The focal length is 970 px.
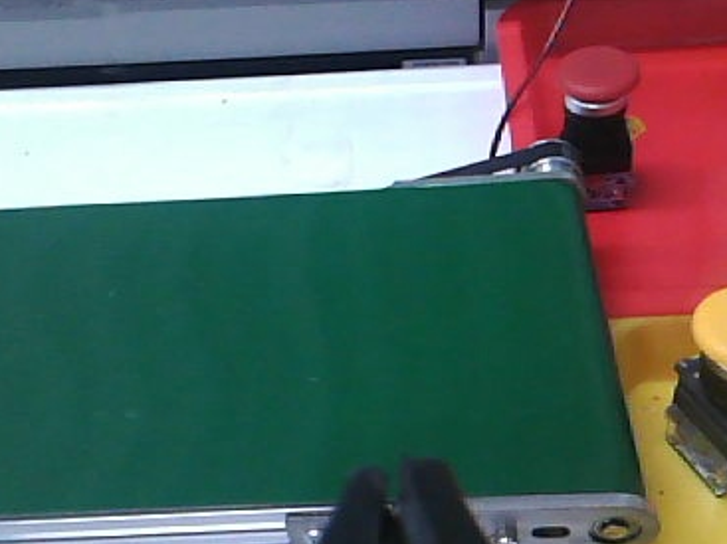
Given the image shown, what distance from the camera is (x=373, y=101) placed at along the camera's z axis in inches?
22.41

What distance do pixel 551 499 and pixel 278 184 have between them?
0.909ft

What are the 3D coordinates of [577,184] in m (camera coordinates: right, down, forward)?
(0.088, -0.036, 0.400)

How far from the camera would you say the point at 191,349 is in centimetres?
35.3

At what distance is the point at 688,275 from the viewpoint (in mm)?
445

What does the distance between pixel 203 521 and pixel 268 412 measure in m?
0.04

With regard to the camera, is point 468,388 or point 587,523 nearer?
point 587,523

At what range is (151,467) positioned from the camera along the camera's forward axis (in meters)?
0.32

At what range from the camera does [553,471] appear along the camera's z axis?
0.30 meters

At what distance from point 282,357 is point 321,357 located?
0.047 feet

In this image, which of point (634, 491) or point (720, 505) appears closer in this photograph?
point (634, 491)

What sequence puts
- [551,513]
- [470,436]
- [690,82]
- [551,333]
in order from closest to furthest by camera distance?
[551,513]
[470,436]
[551,333]
[690,82]

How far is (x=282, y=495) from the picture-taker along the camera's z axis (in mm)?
305

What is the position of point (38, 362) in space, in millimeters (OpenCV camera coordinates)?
(-117, 33, 355)

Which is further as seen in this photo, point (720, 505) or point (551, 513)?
point (720, 505)

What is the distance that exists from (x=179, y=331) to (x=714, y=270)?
9.69 inches

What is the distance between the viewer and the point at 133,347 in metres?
0.36

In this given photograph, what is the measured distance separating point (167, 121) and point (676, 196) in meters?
0.29

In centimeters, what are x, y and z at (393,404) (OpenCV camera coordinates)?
(1.0, 4.5, 32.6)

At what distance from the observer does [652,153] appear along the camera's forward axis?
51.0cm

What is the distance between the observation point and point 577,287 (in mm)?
356

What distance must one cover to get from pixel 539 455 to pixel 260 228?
0.15 metres

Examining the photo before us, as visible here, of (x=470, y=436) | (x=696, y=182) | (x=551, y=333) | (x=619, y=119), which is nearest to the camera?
(x=470, y=436)
